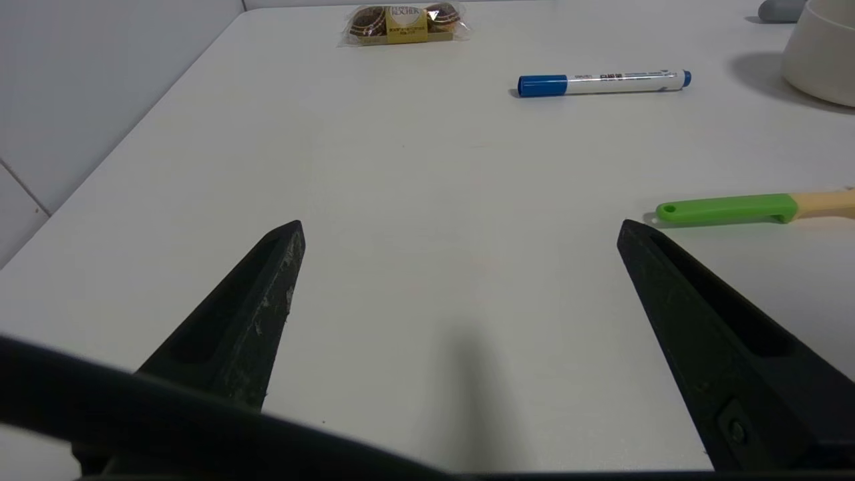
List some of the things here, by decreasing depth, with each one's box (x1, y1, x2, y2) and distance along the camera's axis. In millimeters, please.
packaged chocolate: [341, 2, 470, 46]; 442 mm
blue and white marker: [518, 69, 691, 97]; 353 mm

